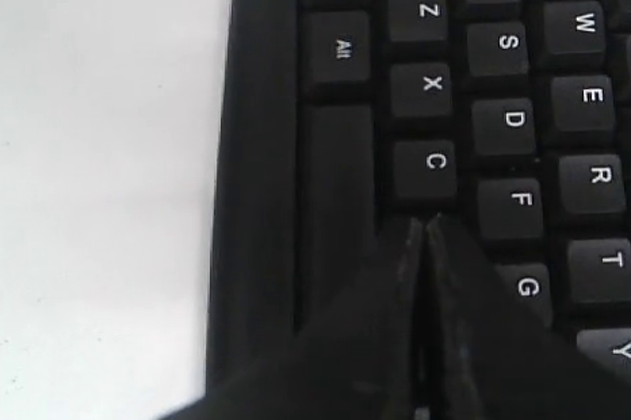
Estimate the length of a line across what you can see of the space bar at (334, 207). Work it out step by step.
Physical span ~ 1.7 cm
Edge pixels: (302, 207), (374, 207)
Apparent span = 374 - 302 = 72 px
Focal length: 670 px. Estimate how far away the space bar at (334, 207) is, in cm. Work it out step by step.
Depth = focal length * physical span / apparent span = 670 * 1.7 / 72 = 15.8 cm
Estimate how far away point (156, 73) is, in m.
0.17
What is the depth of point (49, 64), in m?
0.17
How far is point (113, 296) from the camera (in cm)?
15.9
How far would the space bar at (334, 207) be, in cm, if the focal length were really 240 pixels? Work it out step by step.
Depth = focal length * physical span / apparent span = 240 * 1.7 / 72 = 5.7 cm
